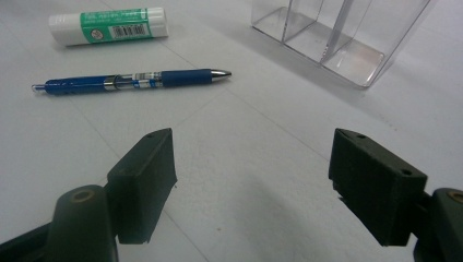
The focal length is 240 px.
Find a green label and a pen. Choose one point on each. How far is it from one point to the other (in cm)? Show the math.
Green label: pixel (109, 25), depth ≈ 21.1 cm
Pen: pixel (198, 76), depth ≈ 18.9 cm
Gap across the image ≈ 9.7 cm
Depth gap = 21.1 - 18.9 = 2.2 cm
Distance = √(gap across the image² + depth gap²) = √(9.7² + 2.2²) = 9.9 cm
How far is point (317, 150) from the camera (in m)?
0.164
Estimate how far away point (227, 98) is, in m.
0.189
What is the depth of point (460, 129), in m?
0.177
